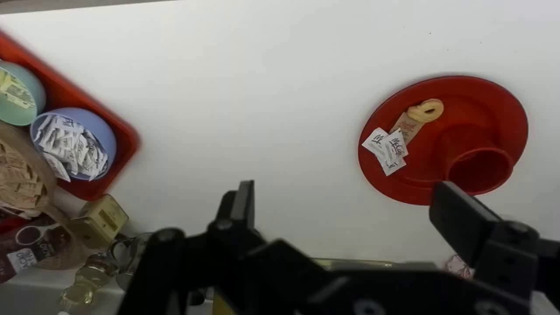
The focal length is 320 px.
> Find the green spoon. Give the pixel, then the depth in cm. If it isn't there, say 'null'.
null
> Depth reading at point (209, 123), in cm?
60.8 centimeters.
> Which would the camera see as farther away: the white desk located at (262, 109) or point (385, 65)? If it isn't there, say 'null'.
The white desk located at (262, 109).
> Does the photo show a red tray?
Yes.
> What's the distance from my viewpoint to point (14, 239), in cm?
68.0 centimeters.
